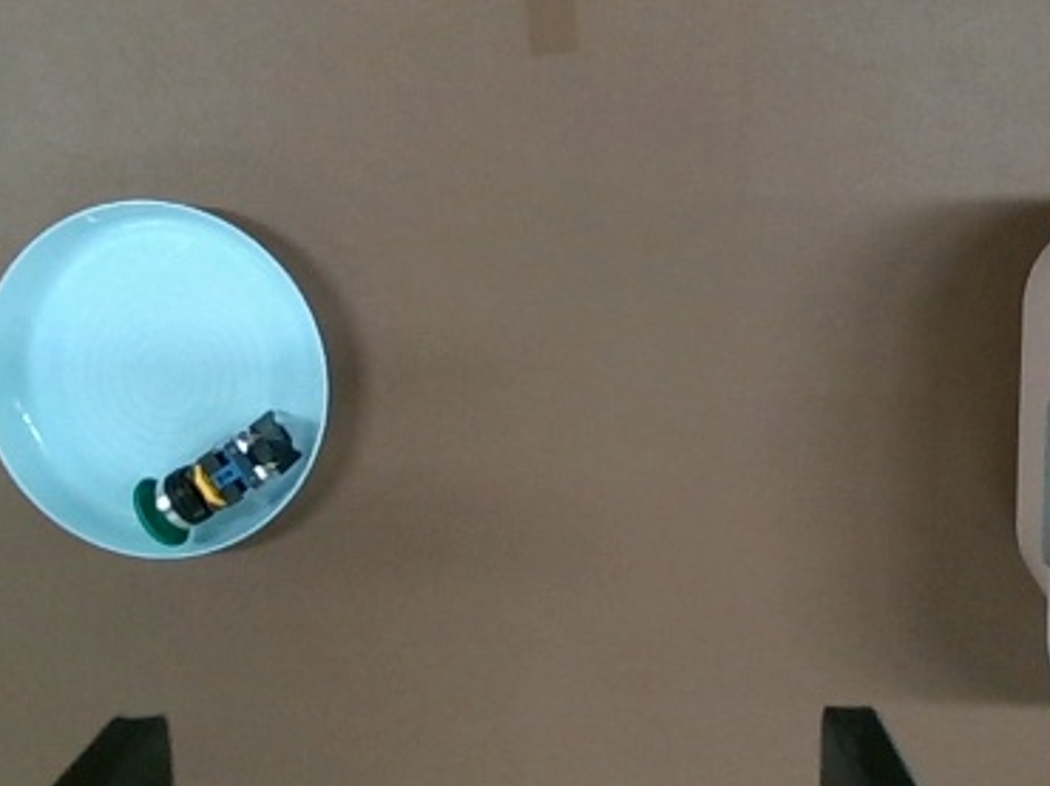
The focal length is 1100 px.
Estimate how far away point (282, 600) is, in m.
0.584
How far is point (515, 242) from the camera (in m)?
0.548
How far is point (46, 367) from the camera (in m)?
0.577
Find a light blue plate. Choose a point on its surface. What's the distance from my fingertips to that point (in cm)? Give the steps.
Where the fingertips would meet: pixel (505, 733), depth ≈ 16.4 cm
Light blue plate: pixel (109, 339), depth ≈ 57.1 cm
Ahead = object depth − fingertip depth = 57.1 − 16.4 = 40.7 cm
Right of the fingertips ≈ -23.2 cm
Down from the fingertips ≈ -5.1 cm
Distance = √(ahead² + right² + down²) = √(40.7² + (-23.2)² + (-5.1)²) = 47.1 cm
